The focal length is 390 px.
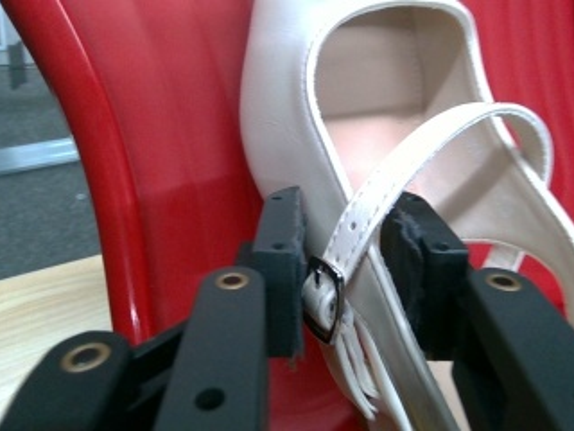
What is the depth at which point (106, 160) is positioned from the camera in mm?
120

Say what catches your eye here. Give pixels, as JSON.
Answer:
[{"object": "sandal", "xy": [282, 115]}]

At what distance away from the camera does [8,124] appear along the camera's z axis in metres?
1.244

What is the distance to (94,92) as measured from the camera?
0.380ft

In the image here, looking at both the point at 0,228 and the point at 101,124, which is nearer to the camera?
the point at 101,124

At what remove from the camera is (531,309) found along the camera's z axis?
64 mm

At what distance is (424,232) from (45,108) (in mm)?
1509

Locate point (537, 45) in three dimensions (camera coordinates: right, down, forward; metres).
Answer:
(0.135, -0.092, 0.203)

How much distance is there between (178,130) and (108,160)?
0.083 ft

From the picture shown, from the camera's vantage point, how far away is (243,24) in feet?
0.452

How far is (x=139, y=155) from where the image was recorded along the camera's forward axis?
5.08 inches

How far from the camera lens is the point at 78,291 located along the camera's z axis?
1.471 feet

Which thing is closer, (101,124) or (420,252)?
(420,252)

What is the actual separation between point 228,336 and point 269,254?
21mm

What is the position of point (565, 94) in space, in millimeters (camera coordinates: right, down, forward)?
(157, -68, 211)

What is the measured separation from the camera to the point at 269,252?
0.256ft

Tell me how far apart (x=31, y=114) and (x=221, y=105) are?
1.423 meters

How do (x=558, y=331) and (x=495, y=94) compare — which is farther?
(x=495, y=94)
